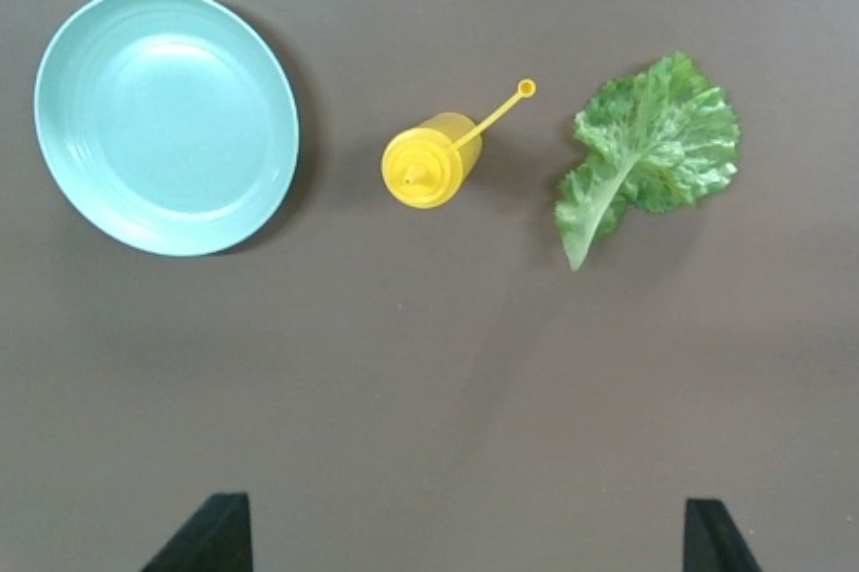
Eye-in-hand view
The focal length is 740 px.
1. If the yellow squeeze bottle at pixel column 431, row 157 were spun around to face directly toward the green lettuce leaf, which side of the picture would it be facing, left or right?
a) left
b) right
b
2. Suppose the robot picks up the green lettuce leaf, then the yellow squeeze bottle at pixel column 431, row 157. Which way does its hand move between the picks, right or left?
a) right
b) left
b
